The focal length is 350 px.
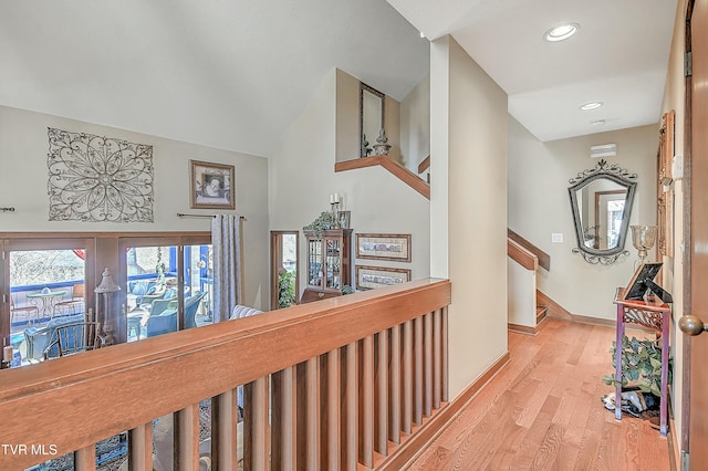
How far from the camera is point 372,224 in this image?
4473 mm

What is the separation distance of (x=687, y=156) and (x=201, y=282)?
5.43 meters

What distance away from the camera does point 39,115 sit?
12.5ft

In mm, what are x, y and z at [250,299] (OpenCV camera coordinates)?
(-1703, 1047, 5703)

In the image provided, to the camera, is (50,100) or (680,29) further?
(50,100)

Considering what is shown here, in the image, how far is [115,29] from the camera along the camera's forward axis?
11.4 ft

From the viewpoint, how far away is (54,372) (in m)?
0.72

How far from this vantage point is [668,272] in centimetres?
231

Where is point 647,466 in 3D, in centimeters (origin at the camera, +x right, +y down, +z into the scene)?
(148, 116, 174)

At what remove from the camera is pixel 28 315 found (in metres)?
3.80

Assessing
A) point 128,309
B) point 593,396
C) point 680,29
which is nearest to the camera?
point 680,29

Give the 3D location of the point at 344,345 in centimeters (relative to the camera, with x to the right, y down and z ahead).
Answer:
(-4, 46, 144)

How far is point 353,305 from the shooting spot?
56.9 inches

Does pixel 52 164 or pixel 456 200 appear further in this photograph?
pixel 52 164

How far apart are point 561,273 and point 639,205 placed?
1.20m

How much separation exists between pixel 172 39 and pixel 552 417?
4883mm

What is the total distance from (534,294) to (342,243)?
91.9 inches

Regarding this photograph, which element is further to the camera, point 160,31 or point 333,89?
point 333,89

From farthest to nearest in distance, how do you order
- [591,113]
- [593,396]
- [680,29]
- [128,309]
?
[128,309] > [591,113] > [593,396] > [680,29]

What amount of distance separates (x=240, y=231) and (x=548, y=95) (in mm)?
4459

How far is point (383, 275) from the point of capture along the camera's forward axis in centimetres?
439

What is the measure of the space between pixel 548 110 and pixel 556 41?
1413mm

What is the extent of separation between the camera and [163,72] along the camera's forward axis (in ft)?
13.2
